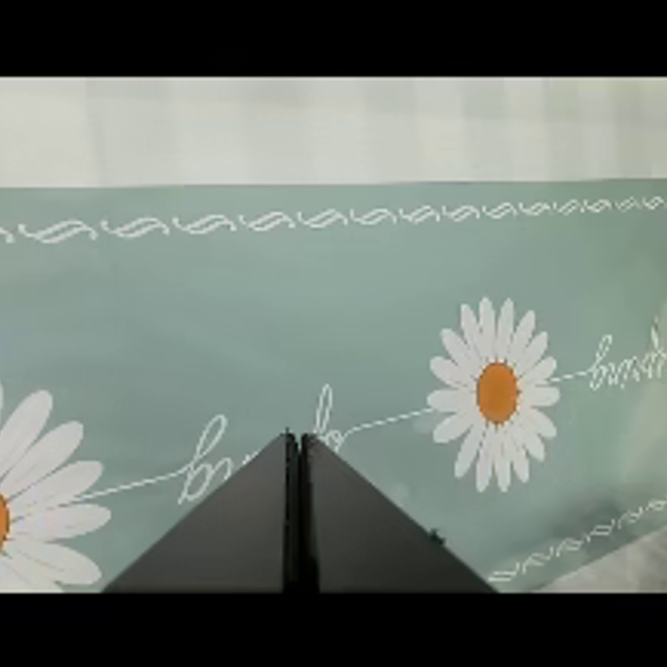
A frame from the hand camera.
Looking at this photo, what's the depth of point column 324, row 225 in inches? 15.5 inches.
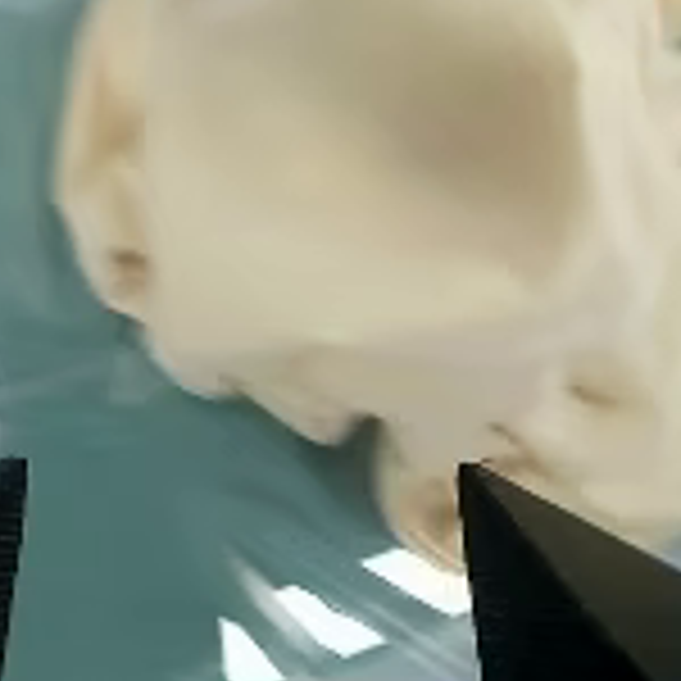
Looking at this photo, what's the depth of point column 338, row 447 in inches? 14.5 inches.
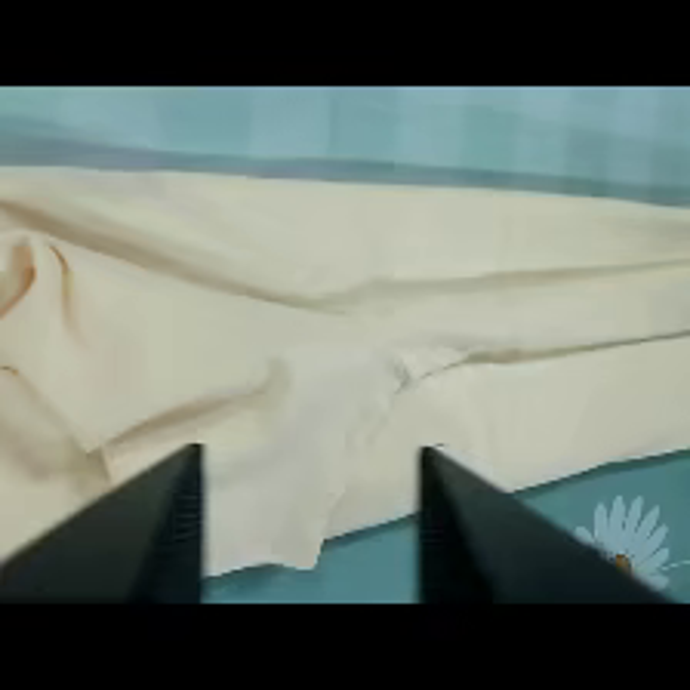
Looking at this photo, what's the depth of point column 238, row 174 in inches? 12.3 inches.
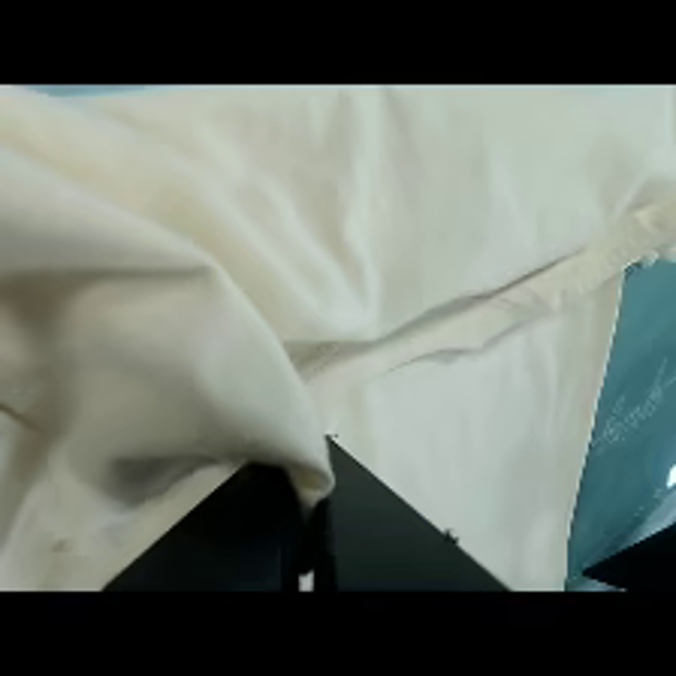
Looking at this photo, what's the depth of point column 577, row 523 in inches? 19.4 inches.
